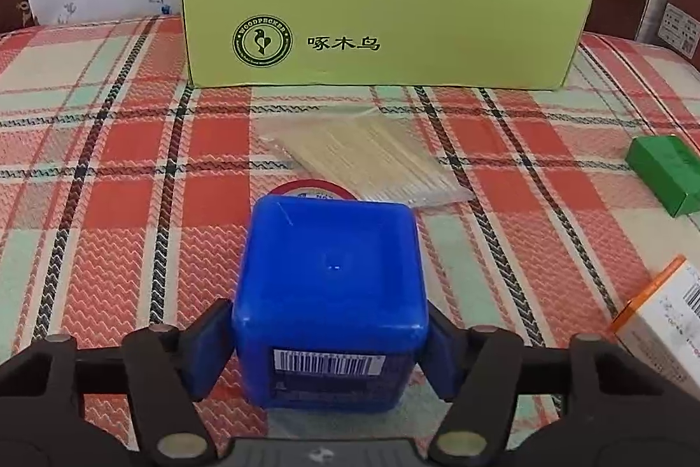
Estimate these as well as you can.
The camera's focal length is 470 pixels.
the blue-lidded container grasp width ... 2.0 inches.
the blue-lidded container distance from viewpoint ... 4.6 inches.
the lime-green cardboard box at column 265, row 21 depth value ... 10.5 inches.
